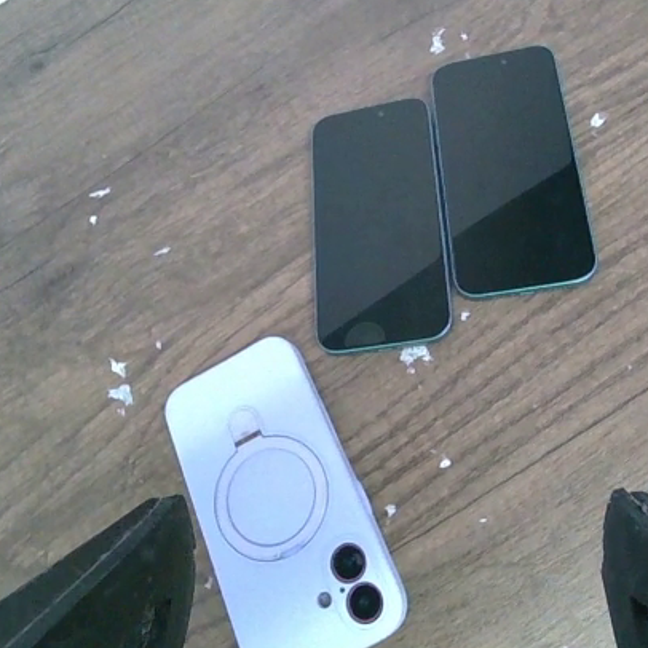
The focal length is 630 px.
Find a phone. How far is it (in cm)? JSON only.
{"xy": [300, 557], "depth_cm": 27.8}
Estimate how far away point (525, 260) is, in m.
0.311
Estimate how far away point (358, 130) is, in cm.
36.1
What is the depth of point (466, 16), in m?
0.387
